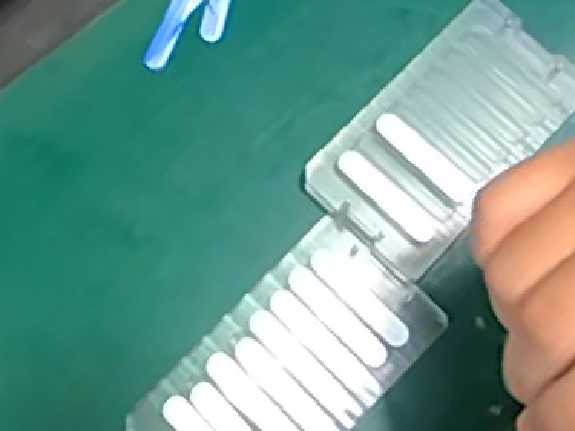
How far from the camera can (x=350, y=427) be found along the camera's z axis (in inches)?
15.48

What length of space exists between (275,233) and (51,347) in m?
0.104

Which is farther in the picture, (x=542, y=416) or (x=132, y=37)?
(x=132, y=37)

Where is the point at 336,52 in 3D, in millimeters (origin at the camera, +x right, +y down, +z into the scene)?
(23, -75, 439)

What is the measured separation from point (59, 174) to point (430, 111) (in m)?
0.164

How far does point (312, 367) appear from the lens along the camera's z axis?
1.307 ft

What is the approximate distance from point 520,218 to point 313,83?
166 millimetres

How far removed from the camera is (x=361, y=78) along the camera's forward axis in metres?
0.434

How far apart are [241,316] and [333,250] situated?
4.7cm

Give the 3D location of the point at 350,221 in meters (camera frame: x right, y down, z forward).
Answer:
(0.027, 0.002, 0.412)

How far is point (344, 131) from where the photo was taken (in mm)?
419

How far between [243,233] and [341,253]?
43mm

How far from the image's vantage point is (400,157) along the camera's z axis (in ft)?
1.369

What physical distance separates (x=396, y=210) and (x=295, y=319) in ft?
0.207

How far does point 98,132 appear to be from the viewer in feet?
1.392

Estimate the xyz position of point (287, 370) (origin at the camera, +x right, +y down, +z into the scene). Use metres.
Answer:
(0.000, 0.062, 0.398)

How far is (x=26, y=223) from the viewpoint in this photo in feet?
1.374

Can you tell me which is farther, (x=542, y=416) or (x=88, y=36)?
(x=88, y=36)

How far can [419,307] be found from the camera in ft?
1.327

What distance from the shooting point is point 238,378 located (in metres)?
0.398
